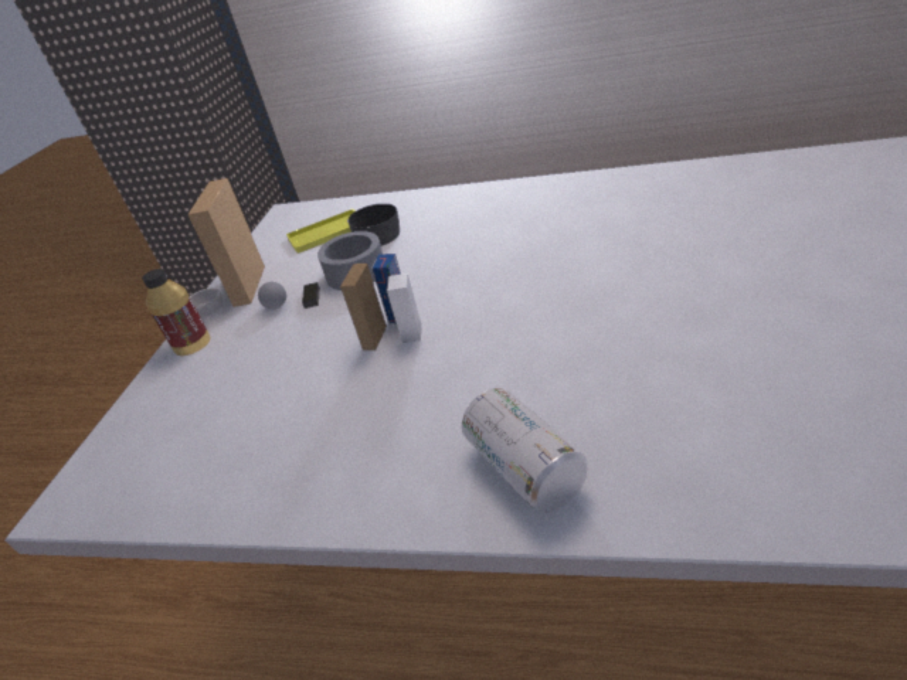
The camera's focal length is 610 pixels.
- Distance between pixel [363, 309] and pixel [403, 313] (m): 0.05 m
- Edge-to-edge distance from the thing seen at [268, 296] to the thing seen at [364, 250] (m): 0.06 m
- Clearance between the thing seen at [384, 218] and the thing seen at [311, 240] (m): 0.01 m
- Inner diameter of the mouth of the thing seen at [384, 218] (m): 0.09 m
